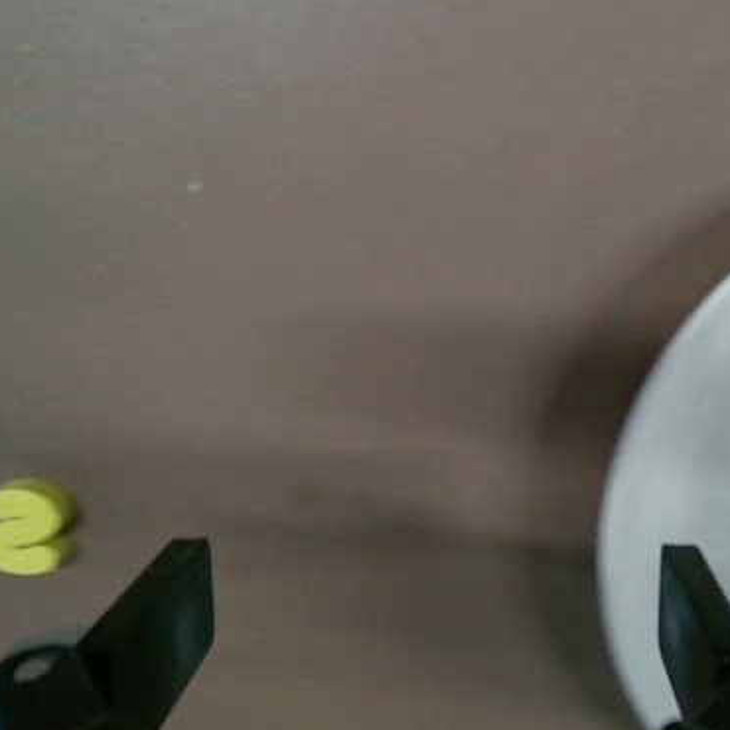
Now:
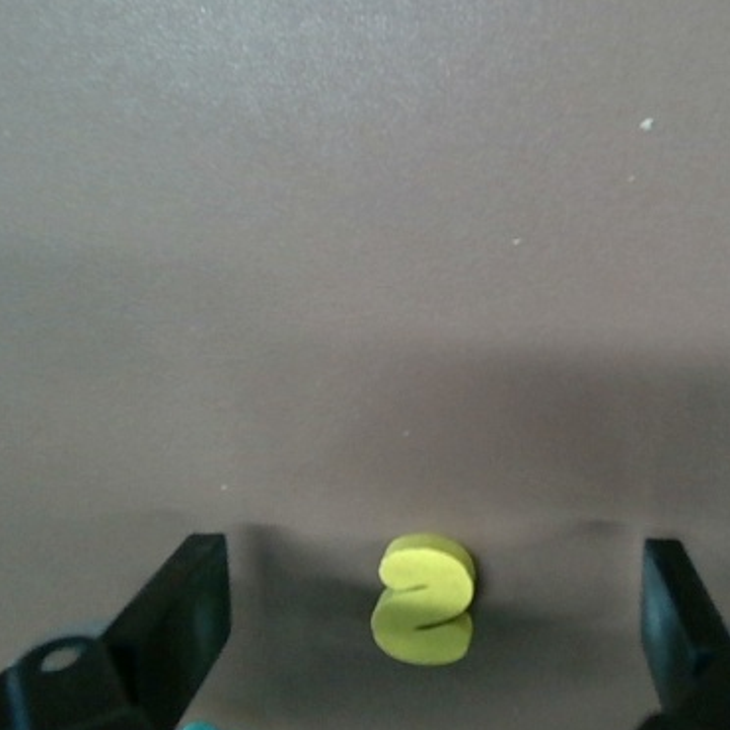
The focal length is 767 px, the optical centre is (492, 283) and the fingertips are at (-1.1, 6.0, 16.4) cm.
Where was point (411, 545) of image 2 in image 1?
[15, 487]
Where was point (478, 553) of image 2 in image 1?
[74, 494]
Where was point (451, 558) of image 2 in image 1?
[43, 498]
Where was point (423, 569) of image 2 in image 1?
[21, 505]
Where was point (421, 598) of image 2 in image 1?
[18, 526]
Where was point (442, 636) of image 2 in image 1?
[34, 554]
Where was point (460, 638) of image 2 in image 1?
[49, 555]
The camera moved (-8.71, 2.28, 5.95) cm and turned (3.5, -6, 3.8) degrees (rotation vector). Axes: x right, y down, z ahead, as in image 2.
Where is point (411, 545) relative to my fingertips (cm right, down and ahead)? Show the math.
Same point in image 1: (15, 487)
Lens distortion: small
With the camera's turn undone = (15, 487) rotated by (-3.5, 6, -3.8) degrees = (127, 553)
Disparity in x = 127 - 411 = -284 px
Pixels from centre = 127 - 492 = -365 px
Depth = (focal length · move right - pixels from centre · move ahead) / disparity = (767 · (-8.71) - (-365) · 5.95) / (-284) = (-6680.57 - (-2171.75)) / (-284) = -4508.82 / (-284) = 15.9 cm
Right of the camera = (x - centre x) · depth / focal length = (411 - 492) · 15.9 / 767 = -1.7 cm
Down from the camera = (y - centre y) · depth / focal length = (545 - 283) · 15.9 / 767 = 5.4 cm
From the fingertips = (right, down, depth) - fingertips = (-1.7, 5.4, 15.9) - (-1.1, 6.0, 16.4) = (-0.6, -0.6, -0.5) cm
Is that point where the fingertips would close? yes
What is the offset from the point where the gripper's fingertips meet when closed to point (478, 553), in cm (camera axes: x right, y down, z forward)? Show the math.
Same point in image 1: (74, 494)
Lens distortion: small
With the camera's turn undone = (74, 494) rotated by (-3.5, 6, -3.8) degrees = (182, 558)
Disparity in x = 182 - 478 = -296 px
Pixels from centre = 182 - 492 = -310 px
Depth = (focal length · move right - pixels from centre · move ahead) / disparity = (767 · (-8.71) - (-310) · 5.95) / (-296) = (-6680.57 - (-1844.5)) / (-296) = -4836.07 / (-296) = 16.3 cm
Right of the camera = (x - centre x) · depth / focal length = (478 - 492) · 16.3 / 767 = -0.3 cm
Down from the camera = (y - centre y) · depth / focal length = (553 - 283) · 16.3 / 767 = 5.7 cm
From the fingertips = (right, down, depth) - fingertips = (-0.3, 5.7, 16.3) - (-1.1, 6.0, 16.4) = (0.8, -0.3, -0.1) cm
Is that point where the fingertips would close? yes
